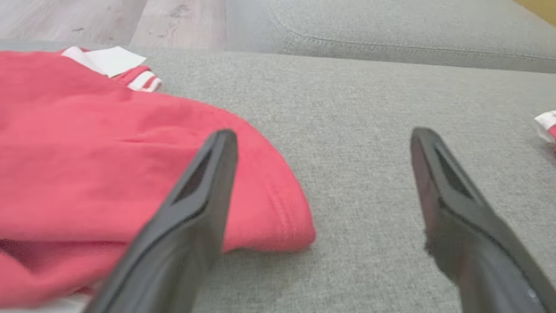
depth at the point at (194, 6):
1.524 metres
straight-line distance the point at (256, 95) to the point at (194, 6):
1.331 metres
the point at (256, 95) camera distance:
0.316 metres
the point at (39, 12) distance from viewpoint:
1.329 metres
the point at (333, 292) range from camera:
0.187 metres
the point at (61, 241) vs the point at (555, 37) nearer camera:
The point at (61, 241)
